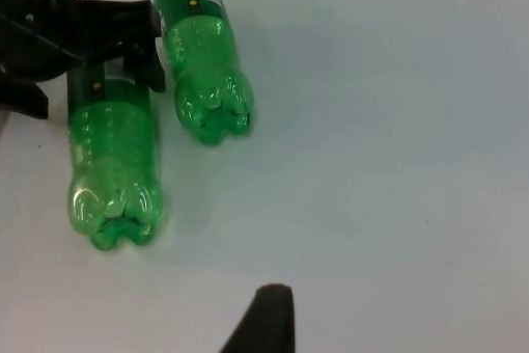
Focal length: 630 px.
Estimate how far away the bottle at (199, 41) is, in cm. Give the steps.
Actual size ≈ 5.6 cm
Edge pixels: (167, 52), (232, 31)
Size in the image = √((232 − 167)² + (52 − 31)²) = 68 px
Depth = focal length × actual size / size in the image = 630 × 5.6 / 68 = 51.9 cm
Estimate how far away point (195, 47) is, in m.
0.502
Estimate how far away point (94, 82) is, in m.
0.480
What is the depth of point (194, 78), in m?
0.489
